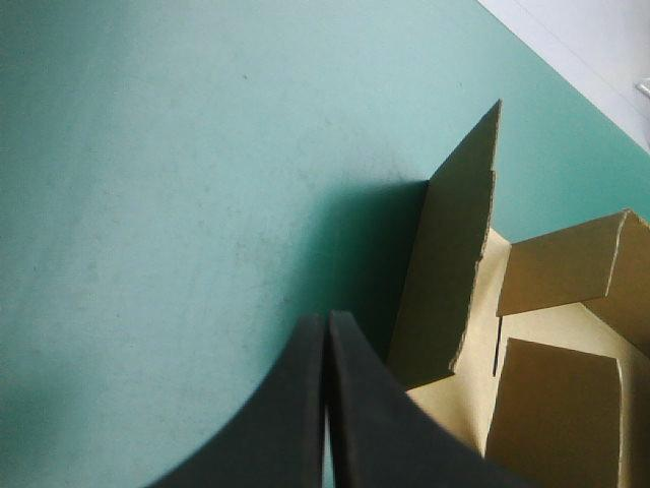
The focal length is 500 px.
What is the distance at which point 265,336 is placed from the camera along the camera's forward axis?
0.273 m

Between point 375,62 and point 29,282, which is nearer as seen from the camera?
point 29,282

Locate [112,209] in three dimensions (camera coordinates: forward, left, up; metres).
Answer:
(0.248, 0.103, 0.004)

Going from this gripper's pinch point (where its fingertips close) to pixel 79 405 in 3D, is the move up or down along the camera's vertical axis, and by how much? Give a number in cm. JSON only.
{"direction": "down", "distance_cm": 4.8}

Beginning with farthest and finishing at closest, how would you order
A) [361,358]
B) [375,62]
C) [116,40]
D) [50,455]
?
1. [375,62]
2. [116,40]
3. [50,455]
4. [361,358]

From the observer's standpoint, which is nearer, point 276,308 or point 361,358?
point 361,358

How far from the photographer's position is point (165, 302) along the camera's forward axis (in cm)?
24.9

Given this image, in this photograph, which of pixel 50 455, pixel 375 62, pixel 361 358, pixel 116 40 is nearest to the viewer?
pixel 361 358

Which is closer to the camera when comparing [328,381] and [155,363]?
[328,381]

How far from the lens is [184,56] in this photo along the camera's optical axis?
290mm

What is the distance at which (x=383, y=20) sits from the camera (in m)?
0.385

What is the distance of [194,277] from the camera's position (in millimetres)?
261

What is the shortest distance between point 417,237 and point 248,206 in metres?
0.116

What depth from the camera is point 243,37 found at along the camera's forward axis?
0.311 m

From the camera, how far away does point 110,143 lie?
0.846 ft

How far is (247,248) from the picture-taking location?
280 millimetres

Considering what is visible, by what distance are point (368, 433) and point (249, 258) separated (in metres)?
0.214

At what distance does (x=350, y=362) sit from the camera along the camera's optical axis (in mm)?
92

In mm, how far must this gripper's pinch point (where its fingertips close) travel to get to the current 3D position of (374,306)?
194

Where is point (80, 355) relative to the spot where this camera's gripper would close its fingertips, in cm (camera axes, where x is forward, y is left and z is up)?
(10.2, 10.7, -2.8)

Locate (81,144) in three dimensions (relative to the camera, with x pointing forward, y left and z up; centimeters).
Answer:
(25.0, 11.8, 3.7)

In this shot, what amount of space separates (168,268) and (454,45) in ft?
1.020

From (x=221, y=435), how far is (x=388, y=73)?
0.336 meters

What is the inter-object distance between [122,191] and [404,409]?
0.701 feet

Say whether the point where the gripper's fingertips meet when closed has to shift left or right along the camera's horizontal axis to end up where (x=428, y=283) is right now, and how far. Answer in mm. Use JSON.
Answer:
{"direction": "right", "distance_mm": 59}

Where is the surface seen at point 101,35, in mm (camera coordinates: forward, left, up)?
(272, 118, 99)

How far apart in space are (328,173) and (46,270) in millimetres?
165
